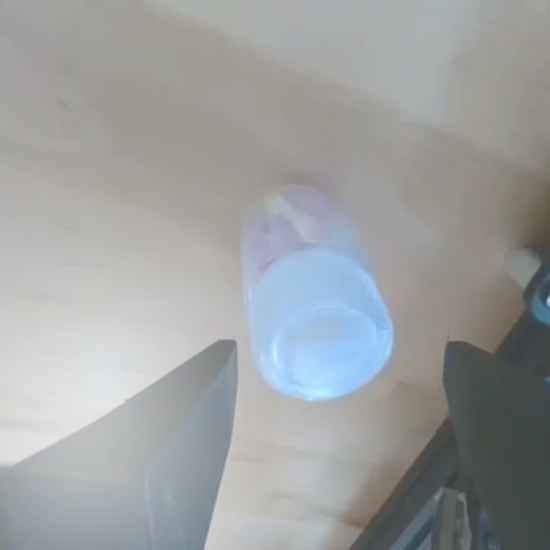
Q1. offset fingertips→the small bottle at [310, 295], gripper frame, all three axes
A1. left: 0.9 cm, then up: 1.3 cm, then forward: 0.3 cm

